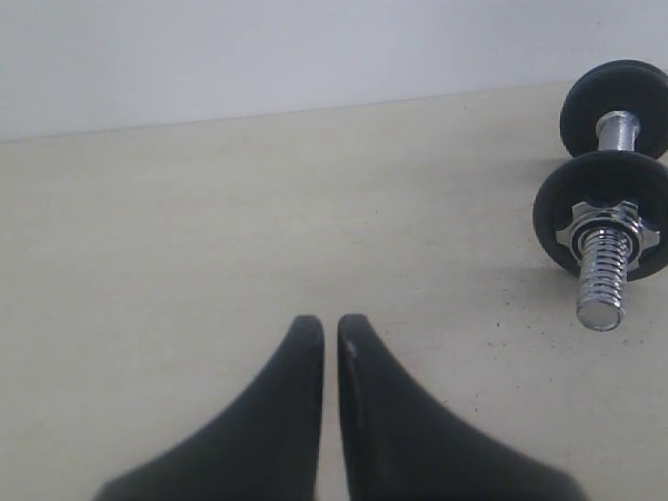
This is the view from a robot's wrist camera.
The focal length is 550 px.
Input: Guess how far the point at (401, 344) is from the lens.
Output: 35.5 centimeters
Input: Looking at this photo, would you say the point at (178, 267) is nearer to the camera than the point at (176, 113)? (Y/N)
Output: Y
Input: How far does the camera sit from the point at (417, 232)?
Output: 44.8 centimeters
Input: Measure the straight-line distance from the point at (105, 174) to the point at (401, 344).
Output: 37.7 centimeters
